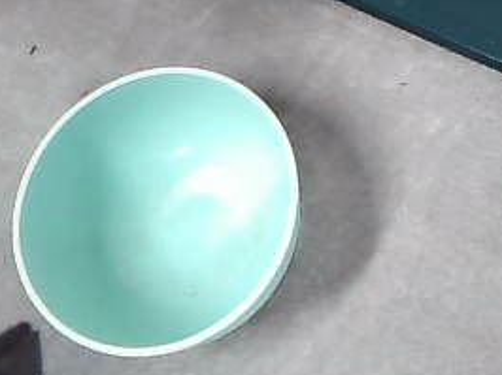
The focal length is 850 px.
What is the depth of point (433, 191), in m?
0.372
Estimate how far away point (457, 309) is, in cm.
35.1
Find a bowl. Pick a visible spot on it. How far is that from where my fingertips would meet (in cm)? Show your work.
Where the fingertips would meet: at (310, 348), depth ≈ 12.3 cm
Bowl: at (157, 198), depth ≈ 39.9 cm
Forward = object depth − fingertip depth = 39.9 − 12.3 = 27.6 cm
Right of the fingertips ≈ -7.0 cm
Down from the fingertips ≈ -0.4 cm
Total distance = √(forward² + right² + down²) = √(27.6² + (-7.0)² + (-0.4)²) = 28.5 cm
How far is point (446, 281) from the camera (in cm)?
35.6
